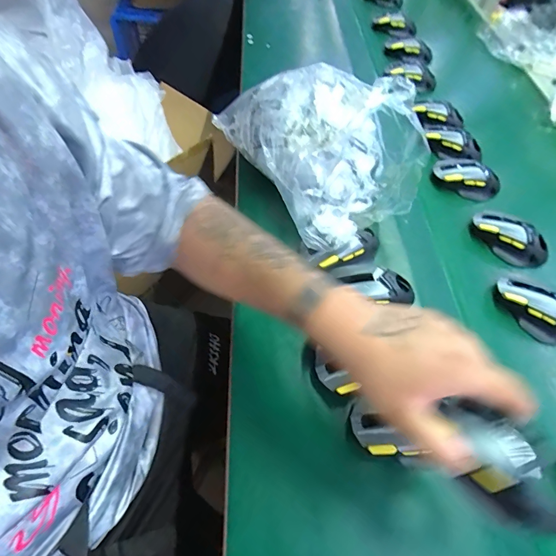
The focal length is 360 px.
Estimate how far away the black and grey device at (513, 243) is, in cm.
55.9
